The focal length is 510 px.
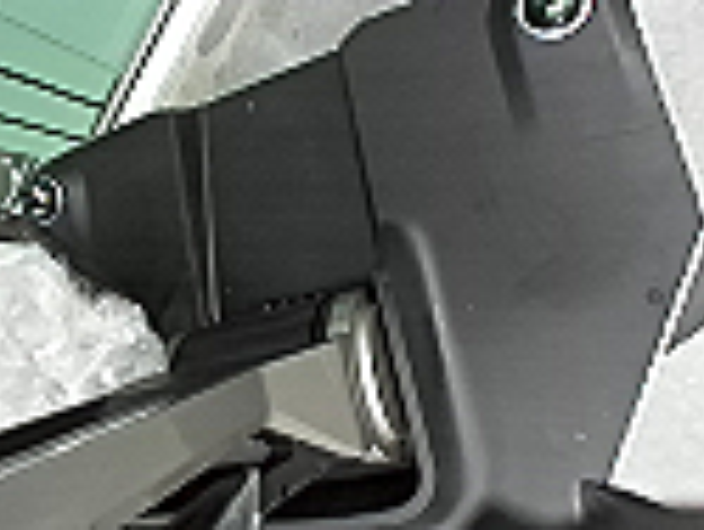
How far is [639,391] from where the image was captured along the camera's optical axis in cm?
34.1

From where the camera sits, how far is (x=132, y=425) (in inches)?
7.14

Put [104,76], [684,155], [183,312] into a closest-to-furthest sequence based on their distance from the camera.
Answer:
[684,155], [183,312], [104,76]

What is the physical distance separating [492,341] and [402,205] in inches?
5.05

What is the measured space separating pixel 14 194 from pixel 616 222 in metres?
0.646

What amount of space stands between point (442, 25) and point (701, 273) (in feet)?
0.895

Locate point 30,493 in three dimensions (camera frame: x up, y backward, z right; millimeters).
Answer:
(-66, -146, -93)

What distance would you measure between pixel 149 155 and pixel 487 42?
36.0 centimetres

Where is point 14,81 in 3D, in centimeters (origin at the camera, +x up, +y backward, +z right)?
(26.2, -72.0, -48.2)

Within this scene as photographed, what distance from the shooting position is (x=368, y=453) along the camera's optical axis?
0.327m

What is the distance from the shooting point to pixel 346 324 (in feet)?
1.106

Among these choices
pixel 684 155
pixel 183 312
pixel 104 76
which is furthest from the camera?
pixel 104 76

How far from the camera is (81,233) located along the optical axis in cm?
56.1

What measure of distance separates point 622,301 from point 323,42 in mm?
616

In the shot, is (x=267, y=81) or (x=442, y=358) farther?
(x=267, y=81)

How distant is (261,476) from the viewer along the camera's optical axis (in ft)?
0.885

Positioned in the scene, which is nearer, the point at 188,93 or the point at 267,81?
the point at 267,81

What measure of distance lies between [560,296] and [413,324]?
0.351ft

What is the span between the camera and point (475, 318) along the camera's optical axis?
1.262 ft

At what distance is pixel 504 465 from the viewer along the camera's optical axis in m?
0.363

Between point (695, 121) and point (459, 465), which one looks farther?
point (695, 121)

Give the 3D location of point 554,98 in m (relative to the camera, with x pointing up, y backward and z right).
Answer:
(0.126, -0.385, 0.153)

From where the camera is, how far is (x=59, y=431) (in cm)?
19.9
